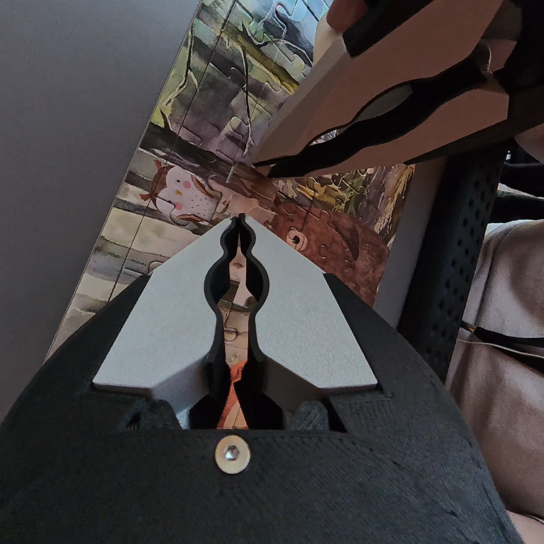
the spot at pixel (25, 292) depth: 10 centimetres
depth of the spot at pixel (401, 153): 14 centimetres
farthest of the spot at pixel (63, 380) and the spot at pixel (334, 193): the spot at pixel (334, 193)
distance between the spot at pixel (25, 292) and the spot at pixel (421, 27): 16 centimetres
